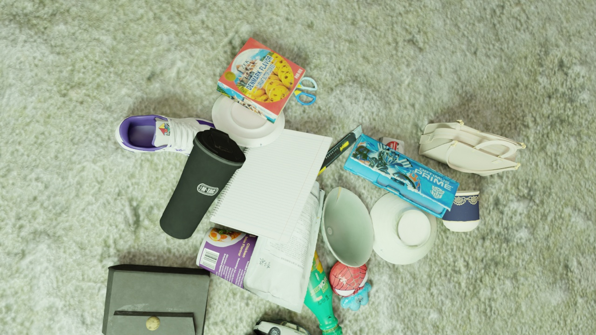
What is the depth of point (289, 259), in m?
0.836
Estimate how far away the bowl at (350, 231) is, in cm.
93.9
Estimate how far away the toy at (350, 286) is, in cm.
94.8
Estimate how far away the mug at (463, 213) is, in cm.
100.3
